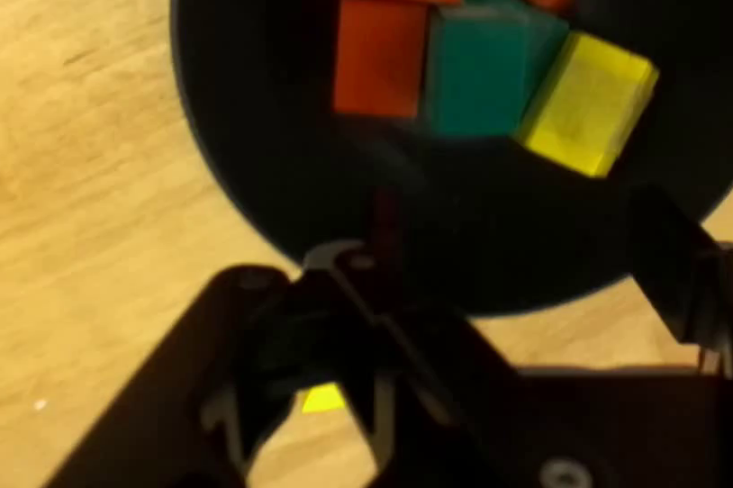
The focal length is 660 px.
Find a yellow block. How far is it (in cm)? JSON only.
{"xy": [584, 112], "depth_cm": 20.9}
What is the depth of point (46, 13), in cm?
22.6
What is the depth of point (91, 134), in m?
0.242
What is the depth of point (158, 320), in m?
0.272
